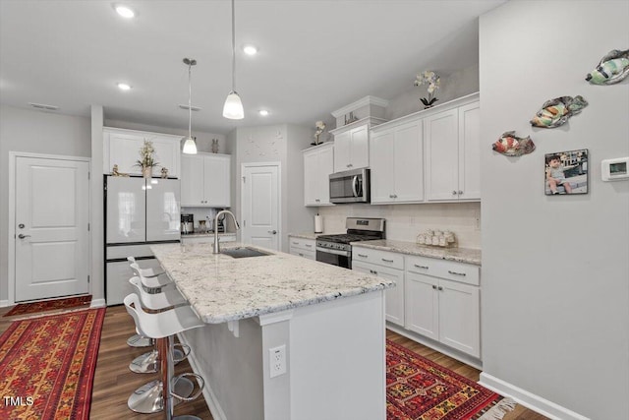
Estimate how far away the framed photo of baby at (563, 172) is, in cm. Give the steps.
Endpoints: (566, 151), (566, 194)
True size: about 26.0 cm
Size in the image = 194 - 151 = 43 px
Focal length: about 300 px
Distance from the camera = focal length * true size / size in the image = 300 * 26.0 / 43 = 181.4 cm
